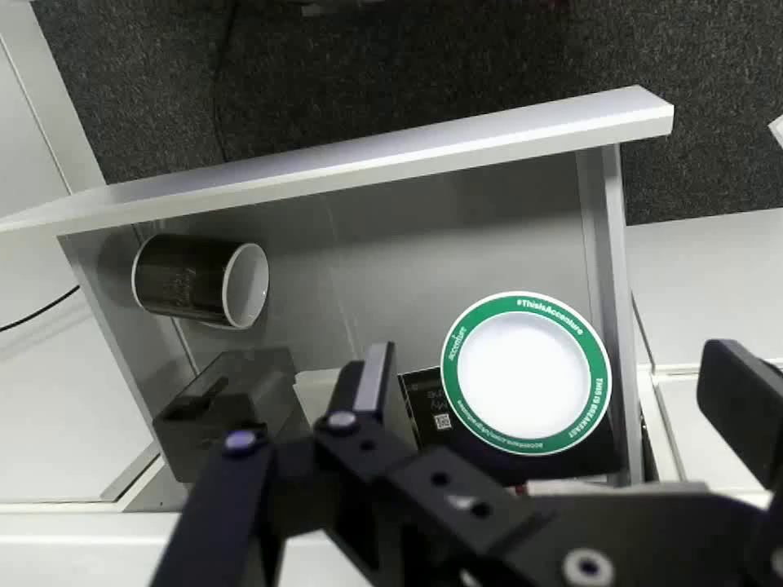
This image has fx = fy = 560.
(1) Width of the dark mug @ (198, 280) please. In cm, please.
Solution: About 8.3 centimetres.
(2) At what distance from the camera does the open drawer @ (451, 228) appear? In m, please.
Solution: About 0.549 metres.
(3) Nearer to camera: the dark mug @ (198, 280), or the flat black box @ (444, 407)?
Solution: The dark mug.
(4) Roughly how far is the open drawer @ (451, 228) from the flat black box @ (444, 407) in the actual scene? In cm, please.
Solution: About 20.2 centimetres.
